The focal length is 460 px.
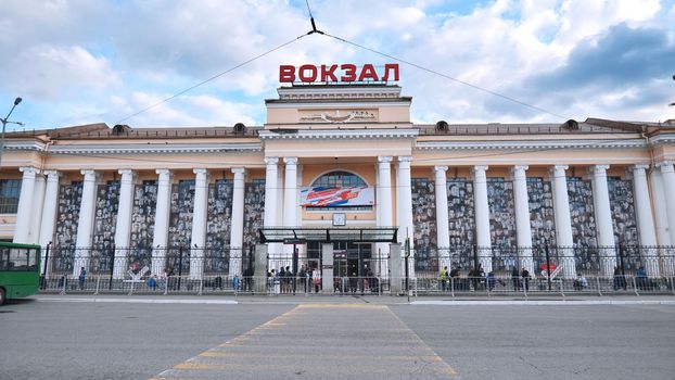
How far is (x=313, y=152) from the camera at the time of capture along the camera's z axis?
33.2 meters

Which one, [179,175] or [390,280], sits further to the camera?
[179,175]

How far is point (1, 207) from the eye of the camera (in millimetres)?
35844

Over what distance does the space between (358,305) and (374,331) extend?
311 inches

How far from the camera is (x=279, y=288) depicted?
2433cm

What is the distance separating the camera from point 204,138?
35.3m

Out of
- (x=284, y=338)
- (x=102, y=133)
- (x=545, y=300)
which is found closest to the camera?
(x=284, y=338)

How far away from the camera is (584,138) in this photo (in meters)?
34.3

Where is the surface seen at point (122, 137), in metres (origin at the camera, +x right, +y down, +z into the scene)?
(-16.95, -4.14, 36.03)

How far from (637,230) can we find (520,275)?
13.5 meters

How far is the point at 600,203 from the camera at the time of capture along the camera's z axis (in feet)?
110

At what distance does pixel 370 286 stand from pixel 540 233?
16582 mm

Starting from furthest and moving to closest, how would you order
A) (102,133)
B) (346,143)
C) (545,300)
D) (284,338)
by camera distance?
1. (102,133)
2. (346,143)
3. (545,300)
4. (284,338)

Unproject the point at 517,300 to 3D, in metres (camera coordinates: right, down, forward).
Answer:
(8.12, 4.98, 20.70)

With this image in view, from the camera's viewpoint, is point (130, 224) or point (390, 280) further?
point (130, 224)

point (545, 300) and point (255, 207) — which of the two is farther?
point (255, 207)

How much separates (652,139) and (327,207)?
2426cm

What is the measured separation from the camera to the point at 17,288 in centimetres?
1828

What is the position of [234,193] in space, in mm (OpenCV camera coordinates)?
(-7832, 290, 34969)

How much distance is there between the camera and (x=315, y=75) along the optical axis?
3622 centimetres

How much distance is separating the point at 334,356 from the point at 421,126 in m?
33.8

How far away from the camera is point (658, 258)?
25766 millimetres

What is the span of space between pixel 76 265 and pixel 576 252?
3607 cm
